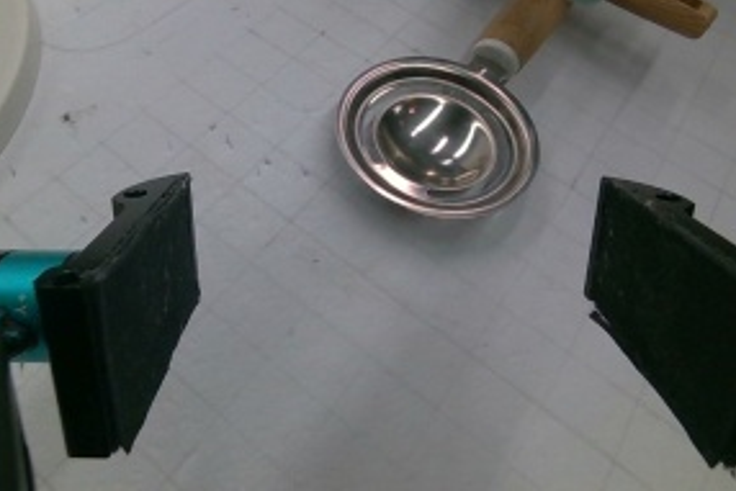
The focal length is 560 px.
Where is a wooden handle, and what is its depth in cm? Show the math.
Pixel: (523, 21)
Edge pixels: (508, 4), (547, 37)
Size in the image = √((547 − 508)² + (37 − 4)²) = 51 px
Physical size ≈ 2.1 cm
Distance = focal length × physical size / size in the image = 560 × 2.1 / 51 = 23.1 cm
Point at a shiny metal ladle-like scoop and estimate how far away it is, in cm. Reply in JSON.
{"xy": [438, 137], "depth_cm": 20.1}
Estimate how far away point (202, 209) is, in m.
0.19
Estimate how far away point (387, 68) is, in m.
0.21
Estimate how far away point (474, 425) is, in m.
0.16
